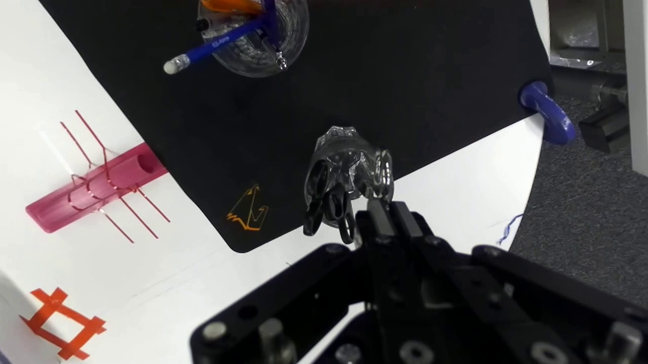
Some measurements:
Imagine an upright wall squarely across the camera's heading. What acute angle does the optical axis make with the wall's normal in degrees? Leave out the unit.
67
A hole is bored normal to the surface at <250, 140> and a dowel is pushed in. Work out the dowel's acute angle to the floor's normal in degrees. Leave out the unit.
0
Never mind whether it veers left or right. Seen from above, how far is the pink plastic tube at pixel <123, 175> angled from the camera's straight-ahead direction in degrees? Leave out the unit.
66
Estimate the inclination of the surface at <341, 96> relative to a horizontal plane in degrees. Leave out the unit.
0
